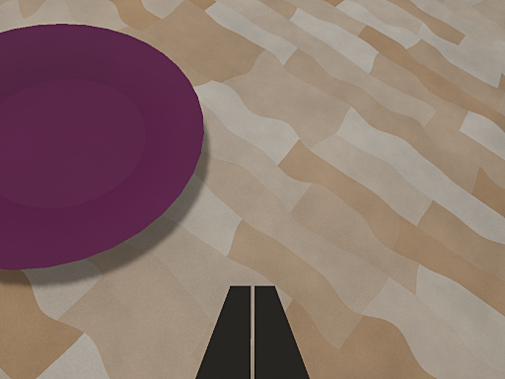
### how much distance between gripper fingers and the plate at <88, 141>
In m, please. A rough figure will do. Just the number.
0.16

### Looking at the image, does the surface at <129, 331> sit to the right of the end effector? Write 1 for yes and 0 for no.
0

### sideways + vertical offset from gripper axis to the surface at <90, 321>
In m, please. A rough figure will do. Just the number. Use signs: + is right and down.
[-0.08, 0.05]

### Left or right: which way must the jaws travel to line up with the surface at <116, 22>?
left

